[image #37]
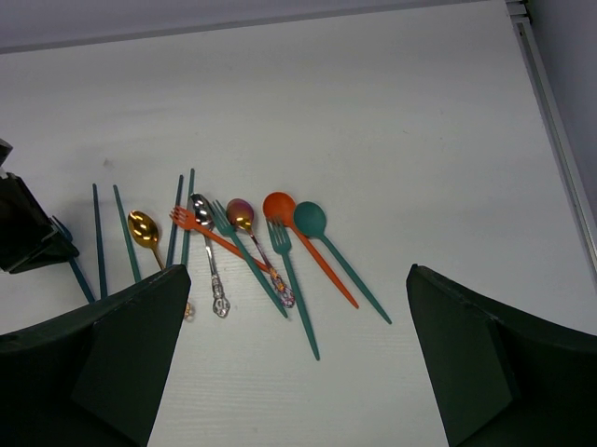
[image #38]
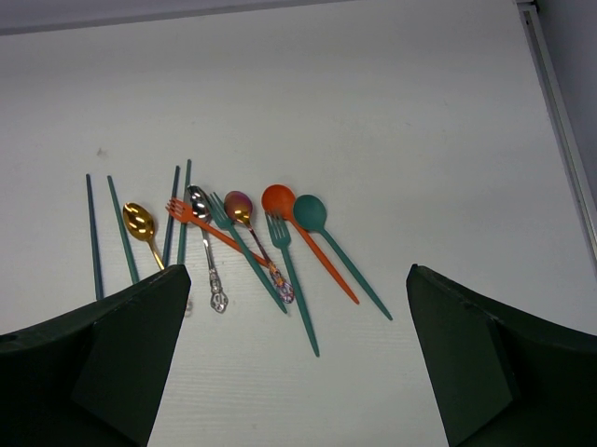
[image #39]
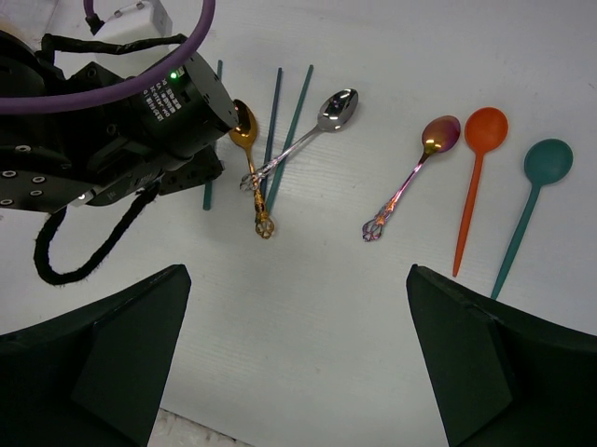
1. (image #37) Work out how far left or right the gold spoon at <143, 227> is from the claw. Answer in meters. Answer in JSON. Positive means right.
{"right_m": -0.198}
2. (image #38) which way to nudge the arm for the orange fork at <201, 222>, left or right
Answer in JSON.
{"estimate": "left"}
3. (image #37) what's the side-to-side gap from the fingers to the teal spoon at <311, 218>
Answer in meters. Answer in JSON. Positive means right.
{"right_m": 0.018}
